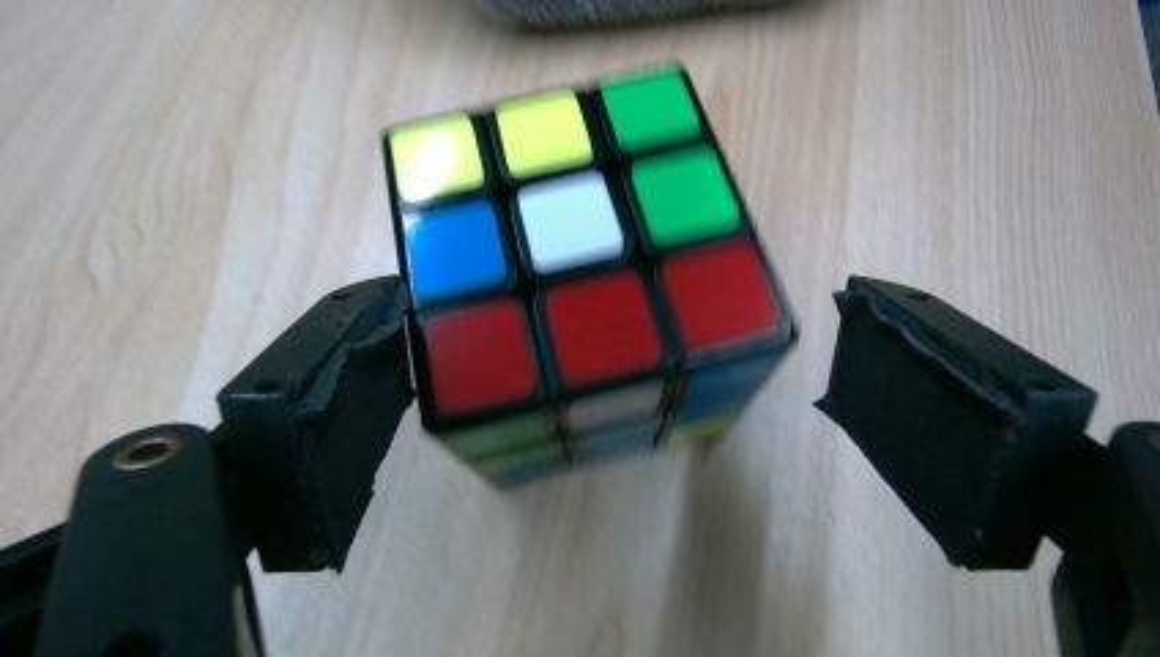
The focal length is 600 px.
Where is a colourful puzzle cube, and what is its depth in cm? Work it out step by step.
Location: (603, 327)
Edge pixels: (411, 314), (752, 238)
Apparent span = sqrt((752 - 411)^2 + (314 - 238)^2) = 349 px
True span: about 4.9 cm
Depth = focal length * true span / apparent span = 600 * 4.9 / 349 = 8.4 cm
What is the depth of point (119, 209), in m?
0.169
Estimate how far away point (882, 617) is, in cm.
12.0
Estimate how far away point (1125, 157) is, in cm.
16.1
